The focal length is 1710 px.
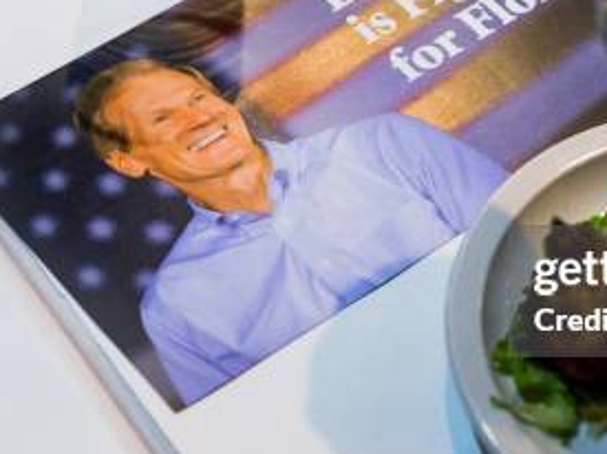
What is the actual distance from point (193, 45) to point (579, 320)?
0.84 feet

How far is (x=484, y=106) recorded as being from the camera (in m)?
0.77

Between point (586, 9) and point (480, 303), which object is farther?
point (586, 9)

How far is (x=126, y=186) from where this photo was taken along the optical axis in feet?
2.50

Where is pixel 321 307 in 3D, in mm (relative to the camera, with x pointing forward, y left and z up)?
(721, -8, -34)

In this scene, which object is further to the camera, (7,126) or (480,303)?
(7,126)

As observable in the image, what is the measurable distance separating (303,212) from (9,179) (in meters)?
0.13

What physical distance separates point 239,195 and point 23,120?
11 centimetres

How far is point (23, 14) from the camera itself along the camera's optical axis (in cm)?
83

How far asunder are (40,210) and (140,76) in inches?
3.4

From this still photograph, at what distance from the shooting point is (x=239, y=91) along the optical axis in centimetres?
79

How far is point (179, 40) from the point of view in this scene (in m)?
0.81

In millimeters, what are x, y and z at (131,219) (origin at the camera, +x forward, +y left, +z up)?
(751, 75, 4)

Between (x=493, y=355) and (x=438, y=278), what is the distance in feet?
0.25

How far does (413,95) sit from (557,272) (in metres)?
0.14

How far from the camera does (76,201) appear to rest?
761 millimetres

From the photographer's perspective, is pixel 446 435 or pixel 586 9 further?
pixel 586 9

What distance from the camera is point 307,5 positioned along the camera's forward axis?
0.82 meters

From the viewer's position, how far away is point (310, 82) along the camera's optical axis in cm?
79

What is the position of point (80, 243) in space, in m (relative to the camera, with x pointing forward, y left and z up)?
(0.75, 0.10, -0.01)

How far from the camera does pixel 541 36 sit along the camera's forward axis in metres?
0.80
